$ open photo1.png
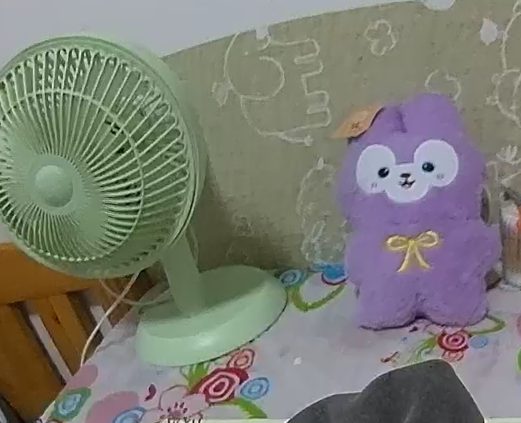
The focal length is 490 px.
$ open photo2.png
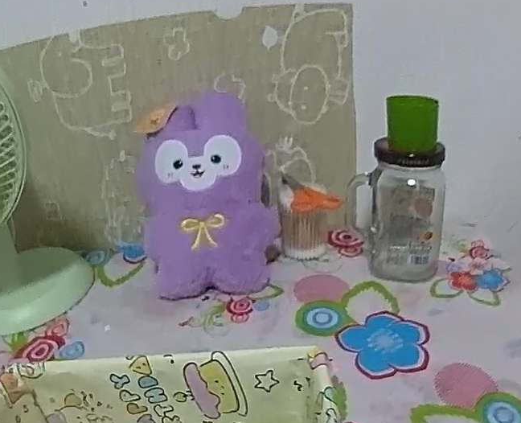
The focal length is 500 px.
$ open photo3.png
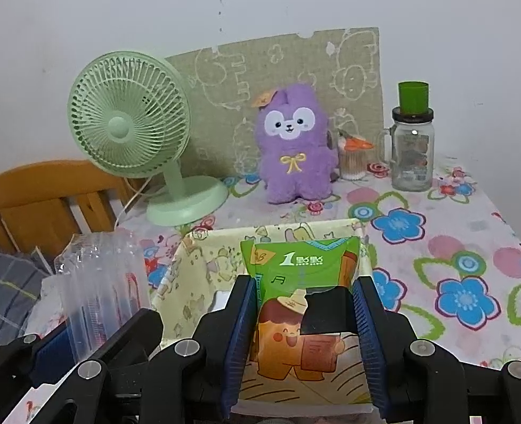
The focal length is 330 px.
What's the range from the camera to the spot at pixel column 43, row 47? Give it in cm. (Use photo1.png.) The distance between the camera and the spot at pixel column 43, row 47 comes out to 34.3 cm.
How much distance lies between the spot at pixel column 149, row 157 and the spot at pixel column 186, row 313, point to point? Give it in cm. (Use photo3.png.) Taking depth into account, the spot at pixel column 149, row 157 and the spot at pixel column 186, row 313 are 27.3 cm apart.
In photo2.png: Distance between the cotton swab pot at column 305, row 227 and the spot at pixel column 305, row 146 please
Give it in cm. The direct distance between the cotton swab pot at column 305, row 227 and the spot at pixel column 305, row 146 works out to 10.9 cm.
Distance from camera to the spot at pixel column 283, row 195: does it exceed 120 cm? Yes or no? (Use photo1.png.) No
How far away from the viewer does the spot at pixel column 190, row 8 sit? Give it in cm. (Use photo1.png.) Measured from the camera, the spot at pixel column 190, row 8 is 52.4 cm away.
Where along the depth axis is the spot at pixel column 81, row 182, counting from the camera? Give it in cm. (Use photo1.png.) Along the camera's viewing axis, the spot at pixel column 81, row 182 is 36.2 cm out.
